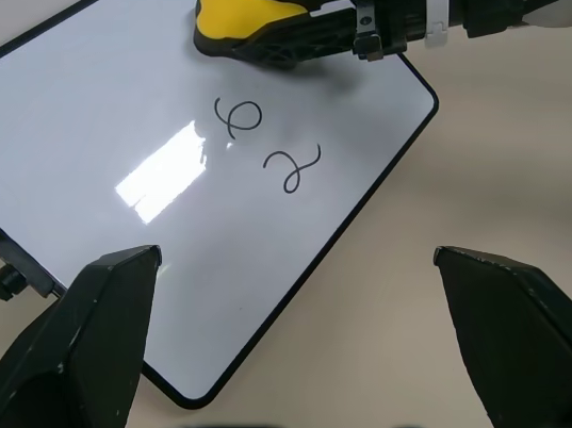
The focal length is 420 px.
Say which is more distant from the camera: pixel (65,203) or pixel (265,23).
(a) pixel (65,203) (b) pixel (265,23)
(b)
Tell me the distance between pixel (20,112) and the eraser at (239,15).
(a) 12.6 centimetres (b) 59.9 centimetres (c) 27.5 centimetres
(a)
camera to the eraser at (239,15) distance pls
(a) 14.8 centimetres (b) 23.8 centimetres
(b)
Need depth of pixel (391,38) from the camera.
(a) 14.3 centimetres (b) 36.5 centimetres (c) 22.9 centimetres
(c)
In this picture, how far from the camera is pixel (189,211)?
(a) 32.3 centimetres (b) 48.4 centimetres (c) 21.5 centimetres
(c)
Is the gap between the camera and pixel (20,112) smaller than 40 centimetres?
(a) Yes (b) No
(a)
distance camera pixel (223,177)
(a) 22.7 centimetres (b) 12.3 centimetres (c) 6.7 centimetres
(a)
